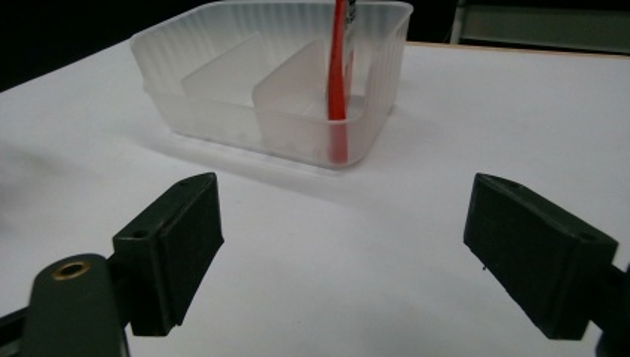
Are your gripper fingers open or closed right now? My gripper fingers are open, with nothing held between them.
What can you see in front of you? A translucent plastic tray with dividers and a thin red item standing in it sits on a white surface, with my two black gripper fingers open in front of it.
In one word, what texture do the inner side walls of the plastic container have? Ribbed
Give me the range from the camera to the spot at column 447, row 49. 0.421 meters
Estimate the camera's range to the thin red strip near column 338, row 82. 0.243 meters
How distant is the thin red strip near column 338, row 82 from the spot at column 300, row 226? 0.111 meters
